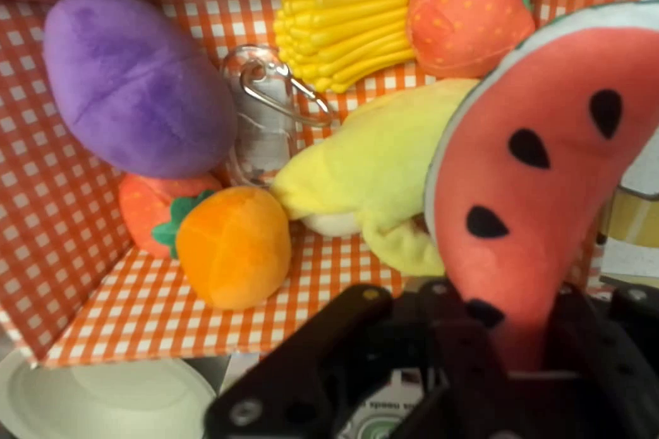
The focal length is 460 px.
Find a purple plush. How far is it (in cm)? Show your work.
Pixel: (138, 86)
Endpoints: (79, 141), (187, 34)
Span in the image = √((187 − 79)² + (141 − 34)²) = 152 px
Physical span ≈ 6.3 cm
Distance = focal length × physical span / span in the image = 460 × 6.3 / 152 = 19.1 cm
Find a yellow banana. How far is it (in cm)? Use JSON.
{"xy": [371, 148], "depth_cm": 21.2}
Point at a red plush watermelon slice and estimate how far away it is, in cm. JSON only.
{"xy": [548, 148], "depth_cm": 11.4}
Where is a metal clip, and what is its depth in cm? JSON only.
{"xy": [273, 105], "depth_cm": 23.7}
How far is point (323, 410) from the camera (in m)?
0.093
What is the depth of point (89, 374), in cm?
34.7
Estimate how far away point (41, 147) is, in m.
0.213
